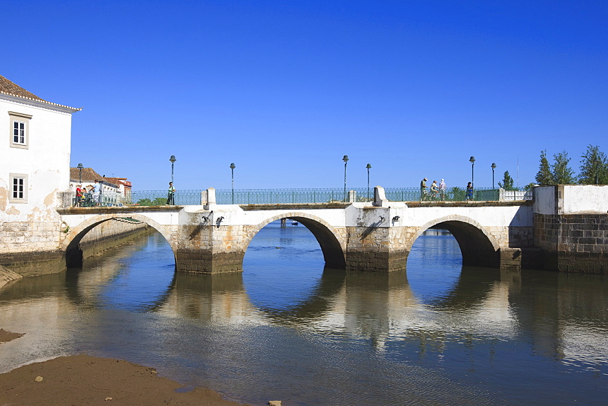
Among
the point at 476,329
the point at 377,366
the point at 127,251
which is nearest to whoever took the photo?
the point at 377,366

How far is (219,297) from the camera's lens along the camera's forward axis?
19304 millimetres

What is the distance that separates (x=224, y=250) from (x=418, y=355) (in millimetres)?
14025

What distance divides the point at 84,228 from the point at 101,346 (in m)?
14.1

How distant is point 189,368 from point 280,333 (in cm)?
389

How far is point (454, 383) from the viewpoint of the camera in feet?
32.5

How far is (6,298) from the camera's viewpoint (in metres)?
18.4

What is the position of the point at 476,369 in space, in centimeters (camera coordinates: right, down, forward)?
(397, 382, 1081)

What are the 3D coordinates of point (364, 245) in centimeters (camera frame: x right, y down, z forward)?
(323, 230, 2537)

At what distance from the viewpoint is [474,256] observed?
2963 cm

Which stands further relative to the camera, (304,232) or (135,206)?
(304,232)

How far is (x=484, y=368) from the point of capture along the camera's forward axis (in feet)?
35.7

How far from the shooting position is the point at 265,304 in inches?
719

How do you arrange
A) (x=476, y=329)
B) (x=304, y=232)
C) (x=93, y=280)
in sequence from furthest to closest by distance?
(x=304, y=232) > (x=93, y=280) > (x=476, y=329)

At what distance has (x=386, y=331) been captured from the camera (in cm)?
1410

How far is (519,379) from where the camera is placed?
33.6 ft

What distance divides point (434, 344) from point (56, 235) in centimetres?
1995

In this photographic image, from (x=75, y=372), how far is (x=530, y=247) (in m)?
25.0

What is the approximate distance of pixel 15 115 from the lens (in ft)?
74.7

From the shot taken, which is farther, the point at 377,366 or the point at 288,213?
the point at 288,213

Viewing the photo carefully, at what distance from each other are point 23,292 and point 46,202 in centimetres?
572

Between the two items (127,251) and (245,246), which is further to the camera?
(127,251)

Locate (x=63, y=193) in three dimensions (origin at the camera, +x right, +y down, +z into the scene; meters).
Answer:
(-12.25, -0.45, 24.36)
